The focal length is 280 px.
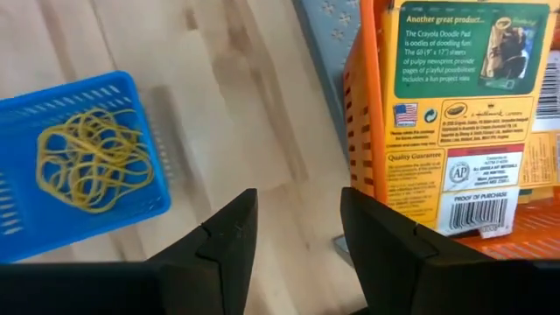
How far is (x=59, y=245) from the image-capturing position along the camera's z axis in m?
0.22

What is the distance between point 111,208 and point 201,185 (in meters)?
0.08

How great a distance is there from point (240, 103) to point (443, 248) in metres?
0.24

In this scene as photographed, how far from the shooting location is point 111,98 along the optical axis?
24.6 cm

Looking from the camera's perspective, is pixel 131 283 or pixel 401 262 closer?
pixel 131 283

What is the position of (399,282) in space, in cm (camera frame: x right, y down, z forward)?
(2.8, 2.9, 6.6)

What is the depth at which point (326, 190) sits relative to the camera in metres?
0.29

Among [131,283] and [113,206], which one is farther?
[113,206]

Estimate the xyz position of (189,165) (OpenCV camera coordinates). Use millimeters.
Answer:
(-86, 8, 276)

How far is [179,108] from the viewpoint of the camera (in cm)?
27.5

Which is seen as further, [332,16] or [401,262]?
[332,16]

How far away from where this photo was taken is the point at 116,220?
0.748ft

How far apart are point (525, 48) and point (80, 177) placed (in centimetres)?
33.0

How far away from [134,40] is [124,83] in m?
0.07

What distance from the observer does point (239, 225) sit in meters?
0.08

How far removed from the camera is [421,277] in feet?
0.19

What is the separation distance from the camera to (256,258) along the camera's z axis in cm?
28.3

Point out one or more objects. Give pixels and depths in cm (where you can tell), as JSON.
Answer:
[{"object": "yellow-orange box", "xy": [455, 115], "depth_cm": 12.8}, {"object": "red tray", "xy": [363, 131]}]
